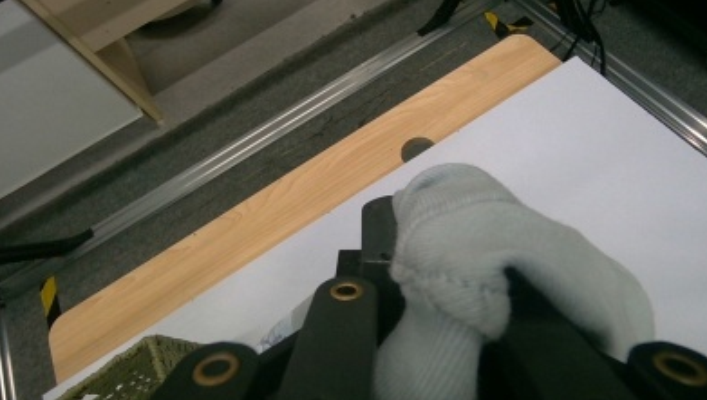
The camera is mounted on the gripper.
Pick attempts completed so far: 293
- At what distance from the camera does point (132, 71) appear?
- 4.9 ft
- Say the depth of point (684, 133).
- 3.6 ft
- Quick one: depth of the garment at (471, 261)?
- 0.2 ft
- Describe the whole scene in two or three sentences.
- A black gripper holds a pale, ribbed knitted item above a wooden table mostly covered by a white sheet. Part of a green woven container shows at the lower left. Metal rails, dark cables and a grey floor are visible around the table.
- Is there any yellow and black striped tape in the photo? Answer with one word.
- Yes
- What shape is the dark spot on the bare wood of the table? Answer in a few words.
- Round
- Depth of point (225, 107) from the viewer?
- 4.7 ft
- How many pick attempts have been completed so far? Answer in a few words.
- 293 pick attempts
